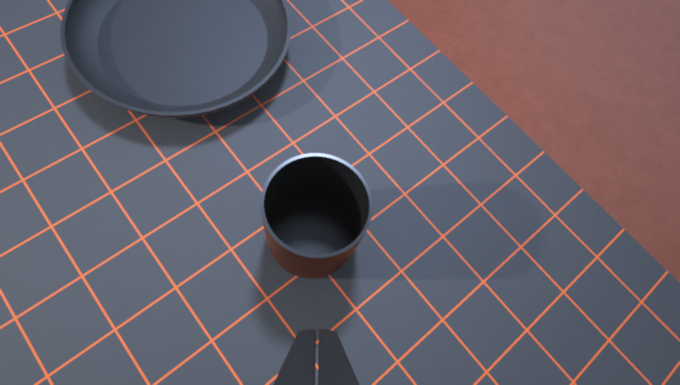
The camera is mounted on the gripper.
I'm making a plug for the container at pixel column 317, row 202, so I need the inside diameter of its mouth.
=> 4.8 centimetres
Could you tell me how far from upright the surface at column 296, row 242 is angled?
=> 90 degrees
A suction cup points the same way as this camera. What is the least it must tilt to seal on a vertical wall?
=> 66 degrees
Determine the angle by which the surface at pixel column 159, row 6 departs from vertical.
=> 90 degrees
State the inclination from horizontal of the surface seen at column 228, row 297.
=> 0 degrees
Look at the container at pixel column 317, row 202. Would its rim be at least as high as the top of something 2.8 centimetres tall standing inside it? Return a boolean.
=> true
